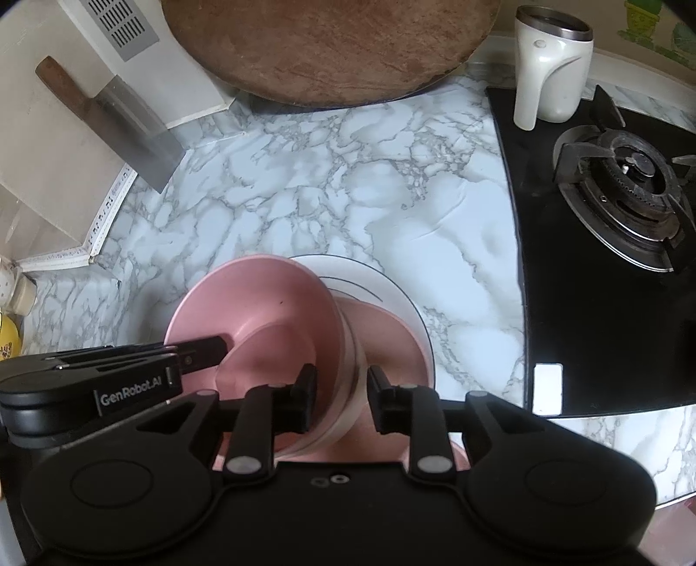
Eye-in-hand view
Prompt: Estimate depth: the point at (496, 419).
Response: Looks like 7.8 cm.

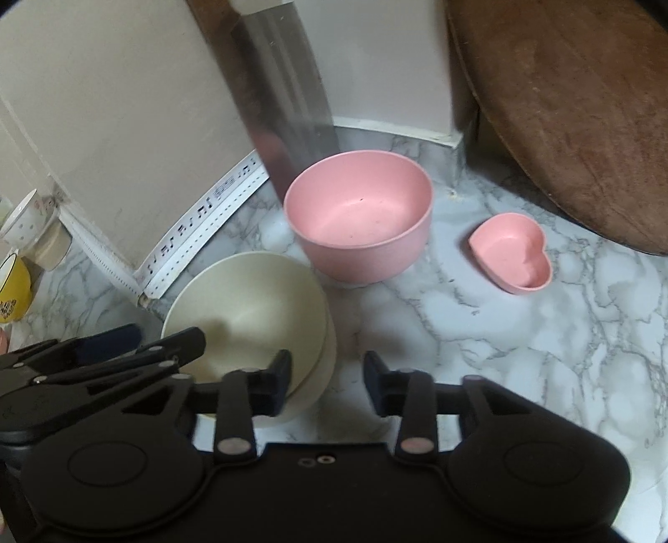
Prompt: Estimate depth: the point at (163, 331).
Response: Looks like 18.3 cm.

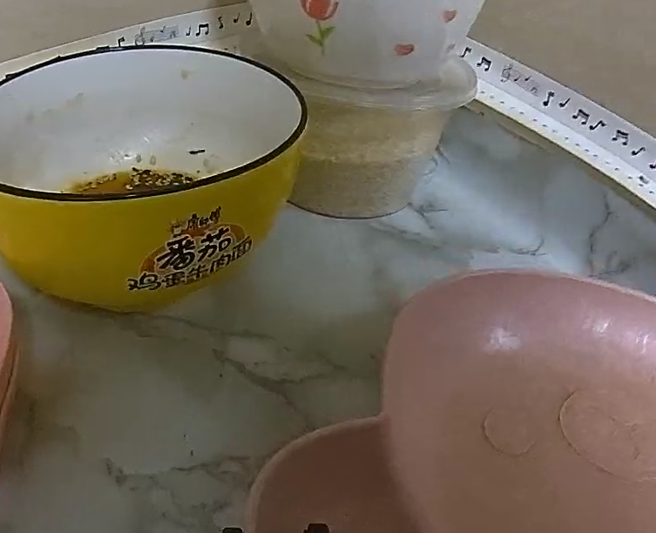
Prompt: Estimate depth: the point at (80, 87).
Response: Looks like 26.7 cm.

